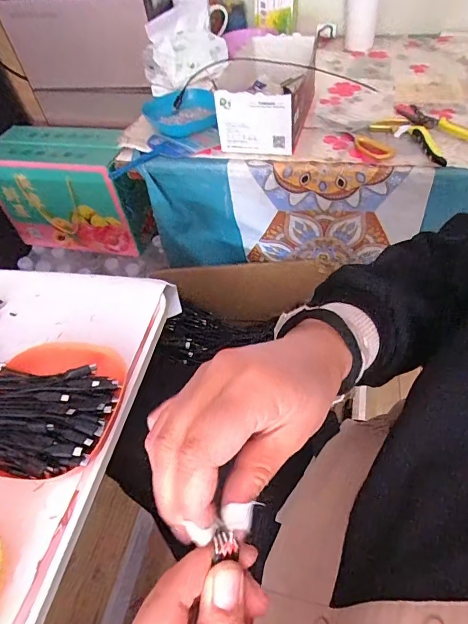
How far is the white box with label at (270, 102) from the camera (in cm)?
70.7
